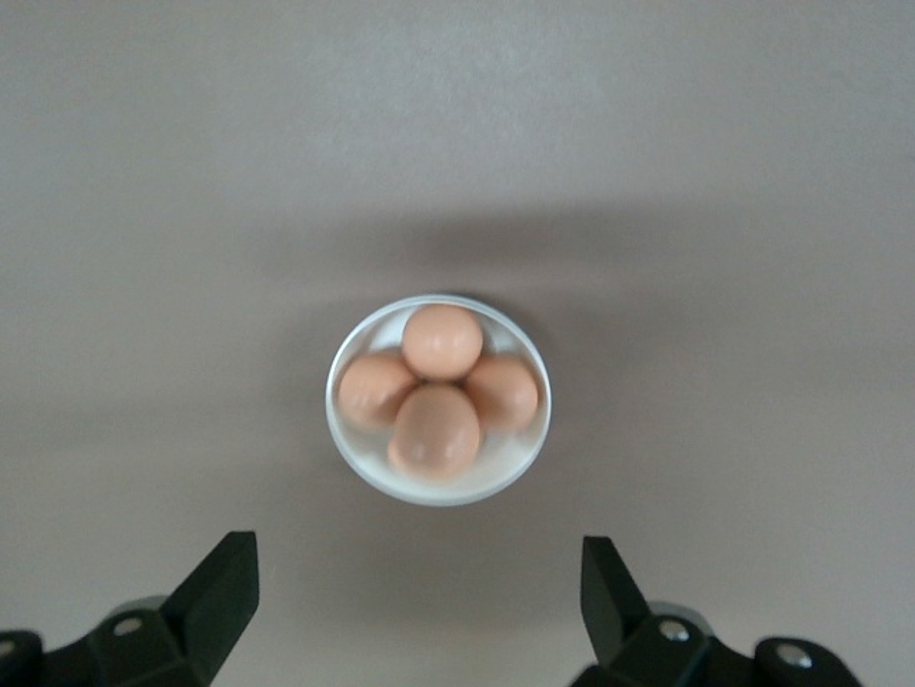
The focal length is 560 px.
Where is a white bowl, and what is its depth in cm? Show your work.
Position in the image: (506, 454)
Edges: (326, 400), (551, 400)
Size in pixels = 551 - 326 = 225 px
Physical size ≈ 12.0 cm
Distance from the camera = focal length · physical size / size in pixels = 560 · 12.0 / 225 = 29.9 cm
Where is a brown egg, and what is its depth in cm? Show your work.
Position in the image: (433, 444)
Edges: (397, 421), (480, 443)
Size in pixels = √((480 - 397)² + (443 - 421)²) = 86 px
Physical size ≈ 4.8 cm
Distance from the camera = focal length · physical size / size in pixels = 560 · 4.8 / 86 = 31.3 cm
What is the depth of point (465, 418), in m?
0.291
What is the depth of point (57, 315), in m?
0.333
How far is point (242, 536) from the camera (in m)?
0.144
